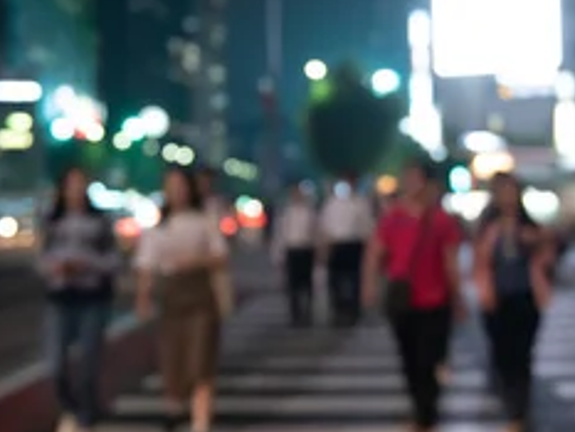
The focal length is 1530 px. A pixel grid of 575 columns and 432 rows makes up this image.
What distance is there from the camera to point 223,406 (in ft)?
39.3

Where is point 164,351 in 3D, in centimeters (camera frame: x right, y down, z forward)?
(-78, 85, 975)

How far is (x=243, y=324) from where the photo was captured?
65.5ft

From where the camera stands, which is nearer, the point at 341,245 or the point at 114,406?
the point at 114,406

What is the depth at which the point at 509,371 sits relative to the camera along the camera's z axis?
1002 centimetres

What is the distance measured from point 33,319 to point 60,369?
1129 cm

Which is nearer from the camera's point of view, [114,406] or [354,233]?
[114,406]

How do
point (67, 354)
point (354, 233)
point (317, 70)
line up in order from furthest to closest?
point (317, 70) > point (354, 233) > point (67, 354)

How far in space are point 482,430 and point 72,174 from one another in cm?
331

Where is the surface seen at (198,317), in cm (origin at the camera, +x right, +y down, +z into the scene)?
(-56, 63, 966)

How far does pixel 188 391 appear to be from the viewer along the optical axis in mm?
9795

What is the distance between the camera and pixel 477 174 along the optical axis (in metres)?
57.3

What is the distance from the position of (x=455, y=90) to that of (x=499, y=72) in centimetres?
4549

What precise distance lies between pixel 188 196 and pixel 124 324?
403 inches

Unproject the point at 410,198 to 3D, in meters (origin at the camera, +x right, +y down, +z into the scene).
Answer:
(0.82, -0.12, 10.12)

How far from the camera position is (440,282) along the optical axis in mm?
9970

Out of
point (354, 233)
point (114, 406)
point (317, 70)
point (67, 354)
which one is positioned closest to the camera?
point (67, 354)

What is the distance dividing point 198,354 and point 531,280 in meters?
2.20

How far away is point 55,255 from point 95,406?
107 cm

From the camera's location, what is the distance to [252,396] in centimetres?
1257

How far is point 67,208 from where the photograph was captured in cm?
977

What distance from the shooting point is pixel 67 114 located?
34629 millimetres
